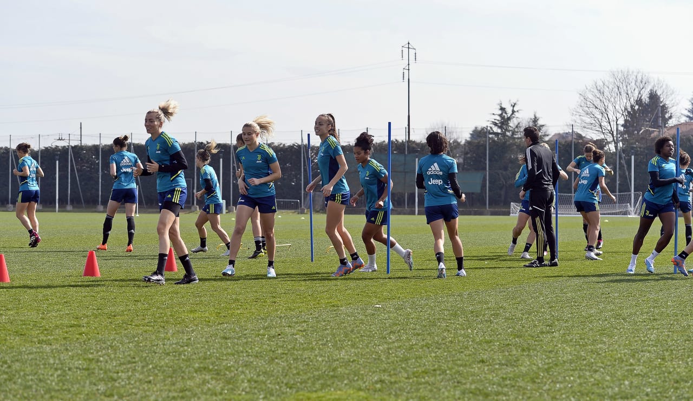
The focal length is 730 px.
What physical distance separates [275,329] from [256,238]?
6.81 metres

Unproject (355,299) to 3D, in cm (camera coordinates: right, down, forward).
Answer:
(9, 90, 664)

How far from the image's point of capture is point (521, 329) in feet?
16.8

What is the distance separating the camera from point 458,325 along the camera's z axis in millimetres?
5230

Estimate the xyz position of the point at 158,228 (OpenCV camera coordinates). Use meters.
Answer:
(-1.97, 0.29, 7.69)

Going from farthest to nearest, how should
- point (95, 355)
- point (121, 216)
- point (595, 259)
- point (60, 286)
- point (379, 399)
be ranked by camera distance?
point (121, 216) > point (595, 259) > point (60, 286) > point (95, 355) > point (379, 399)

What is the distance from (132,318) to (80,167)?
52263mm

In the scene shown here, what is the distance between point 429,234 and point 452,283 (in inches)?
465

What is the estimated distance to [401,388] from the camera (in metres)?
3.54

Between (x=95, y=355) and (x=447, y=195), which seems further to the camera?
(x=447, y=195)

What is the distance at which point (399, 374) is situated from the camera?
3.81 m

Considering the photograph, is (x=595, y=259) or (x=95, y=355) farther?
(x=595, y=259)

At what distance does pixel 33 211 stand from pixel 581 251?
10322 mm

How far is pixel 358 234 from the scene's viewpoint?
1939cm

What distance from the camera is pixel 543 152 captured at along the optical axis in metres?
10.2

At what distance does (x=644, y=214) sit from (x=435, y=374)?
6.34m

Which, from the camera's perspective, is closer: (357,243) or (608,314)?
(608,314)

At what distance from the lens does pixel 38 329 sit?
196 inches

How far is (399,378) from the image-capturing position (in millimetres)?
3723

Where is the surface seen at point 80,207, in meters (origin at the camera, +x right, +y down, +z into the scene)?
(-19.29, 0.53, 53.16)

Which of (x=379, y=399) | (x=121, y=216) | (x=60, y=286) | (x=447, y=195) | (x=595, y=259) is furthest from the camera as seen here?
(x=121, y=216)

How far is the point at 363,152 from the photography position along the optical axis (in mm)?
9070

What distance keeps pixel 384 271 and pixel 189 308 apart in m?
3.90
